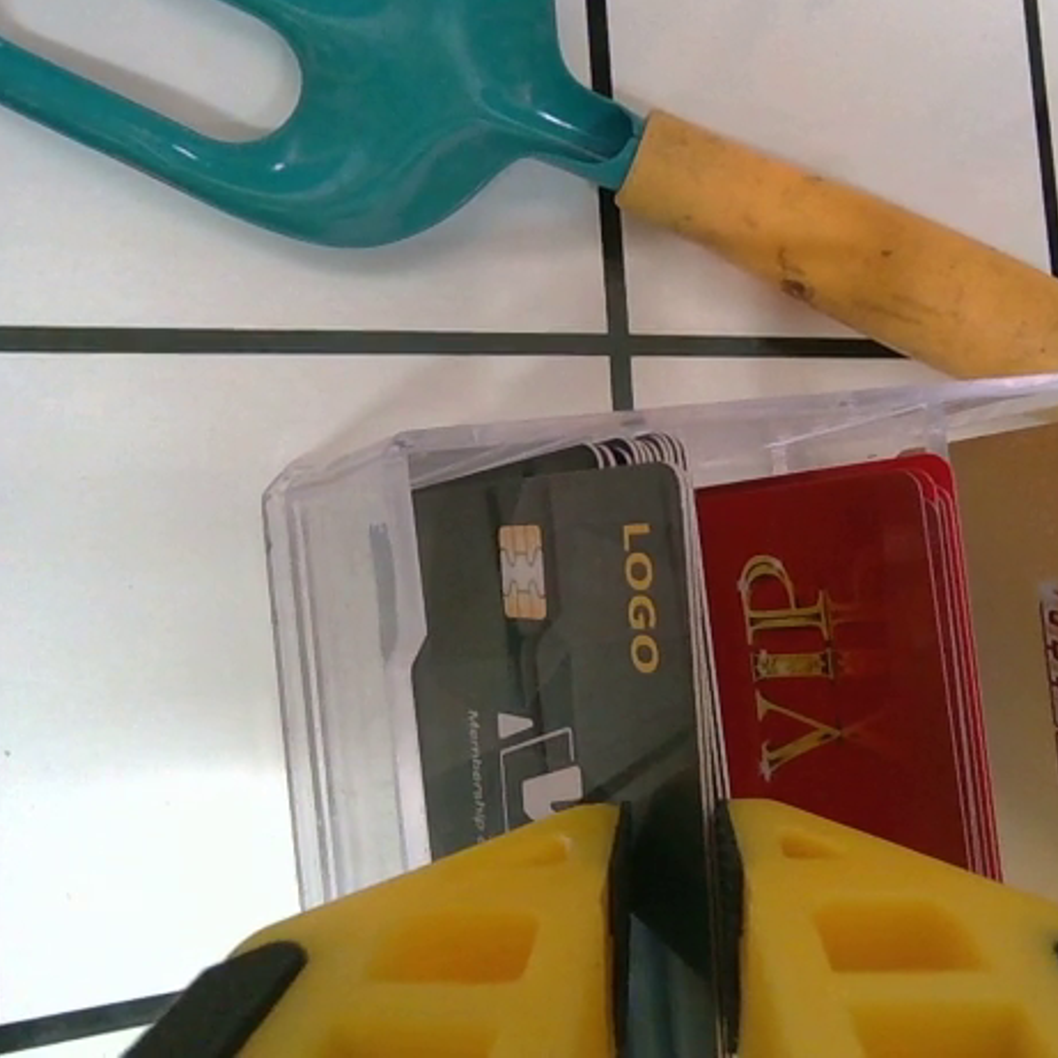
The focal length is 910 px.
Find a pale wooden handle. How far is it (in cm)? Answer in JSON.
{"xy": [919, 288], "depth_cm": 15.8}
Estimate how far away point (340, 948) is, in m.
0.064
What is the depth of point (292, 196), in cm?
14.0
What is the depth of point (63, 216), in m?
0.136
